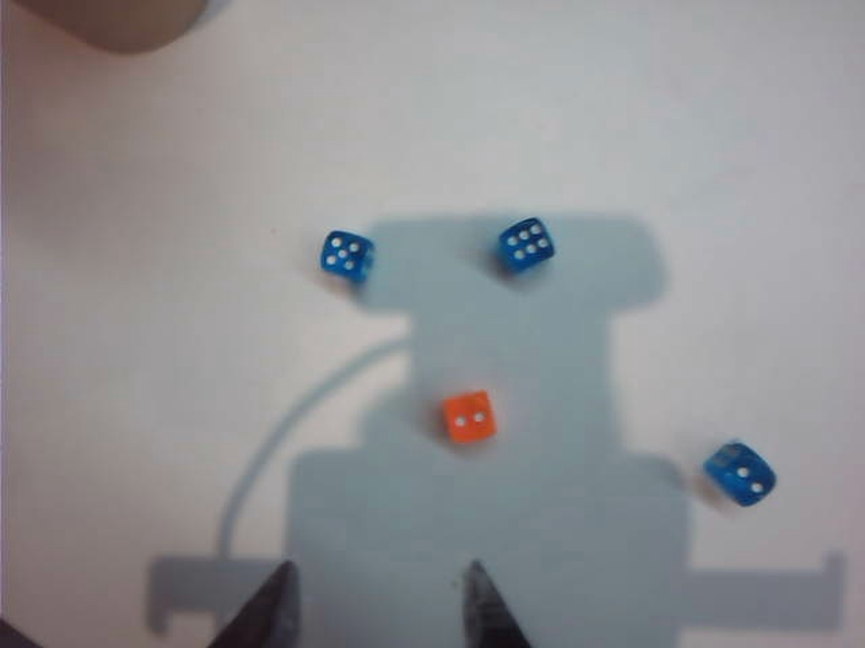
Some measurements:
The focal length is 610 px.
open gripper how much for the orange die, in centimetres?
1.3 cm
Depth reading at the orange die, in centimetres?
15.9 cm
